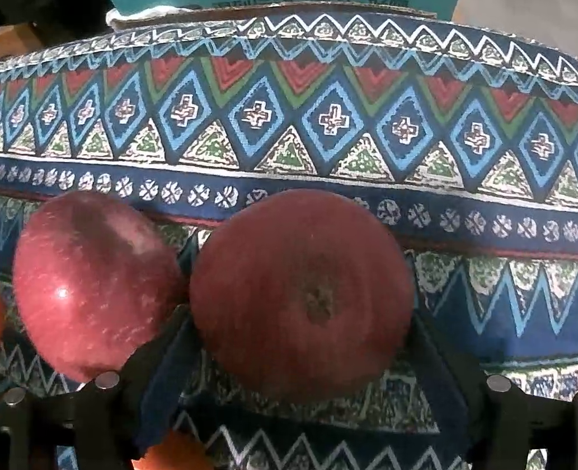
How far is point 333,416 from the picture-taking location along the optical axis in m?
0.13

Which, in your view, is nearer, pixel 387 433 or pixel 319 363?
pixel 319 363

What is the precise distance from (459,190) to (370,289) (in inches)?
3.37

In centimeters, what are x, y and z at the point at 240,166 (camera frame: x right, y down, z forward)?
(-2.3, -3.2, 15.7)

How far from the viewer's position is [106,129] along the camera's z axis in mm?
165

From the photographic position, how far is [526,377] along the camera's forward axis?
117mm

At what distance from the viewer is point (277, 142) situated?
15.6 cm

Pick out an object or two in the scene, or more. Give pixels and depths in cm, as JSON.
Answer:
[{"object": "red apple", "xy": [302, 292], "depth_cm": 8.4}]

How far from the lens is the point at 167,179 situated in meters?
0.16

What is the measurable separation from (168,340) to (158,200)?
0.09m

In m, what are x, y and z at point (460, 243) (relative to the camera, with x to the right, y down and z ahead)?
(0.075, 0.004, 0.138)

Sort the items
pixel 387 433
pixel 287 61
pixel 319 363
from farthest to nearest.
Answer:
pixel 287 61, pixel 387 433, pixel 319 363

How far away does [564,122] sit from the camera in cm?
13.2

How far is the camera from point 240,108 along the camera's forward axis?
6.20 inches

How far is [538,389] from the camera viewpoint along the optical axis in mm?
113

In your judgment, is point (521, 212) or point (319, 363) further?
point (521, 212)

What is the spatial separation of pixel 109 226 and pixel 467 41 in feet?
0.62

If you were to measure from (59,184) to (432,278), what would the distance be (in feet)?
0.66
